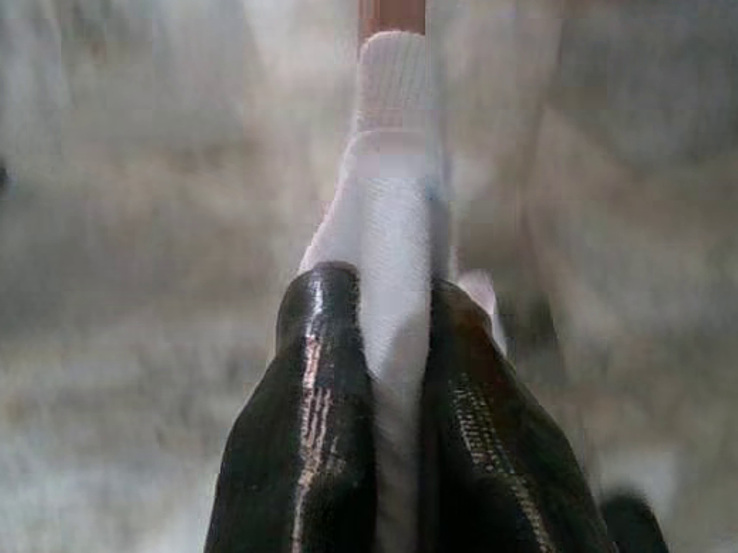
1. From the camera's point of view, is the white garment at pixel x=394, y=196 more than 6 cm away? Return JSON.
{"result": true}
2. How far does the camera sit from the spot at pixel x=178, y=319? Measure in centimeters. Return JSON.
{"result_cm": 73.4}
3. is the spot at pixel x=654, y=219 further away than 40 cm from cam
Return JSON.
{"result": true}
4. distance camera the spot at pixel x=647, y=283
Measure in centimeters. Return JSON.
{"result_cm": 79.3}
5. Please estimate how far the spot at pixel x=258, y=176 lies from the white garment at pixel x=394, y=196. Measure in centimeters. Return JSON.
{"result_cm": 76.5}
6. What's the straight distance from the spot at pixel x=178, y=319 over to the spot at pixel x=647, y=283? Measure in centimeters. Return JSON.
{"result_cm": 62.8}
